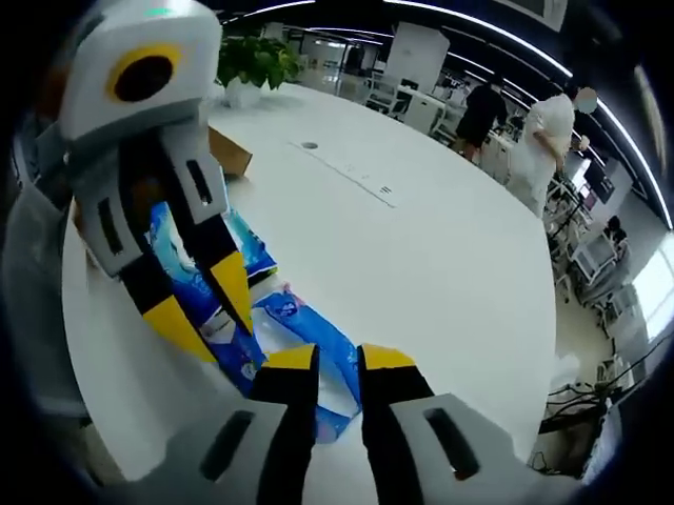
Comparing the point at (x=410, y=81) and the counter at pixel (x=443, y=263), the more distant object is the point at (x=410, y=81).
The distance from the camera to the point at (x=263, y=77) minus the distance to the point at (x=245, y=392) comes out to 41.8 centimetres.
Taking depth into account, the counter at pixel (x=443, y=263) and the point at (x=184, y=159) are 34.2 centimetres apart.
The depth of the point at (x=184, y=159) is 8.8 centimetres.
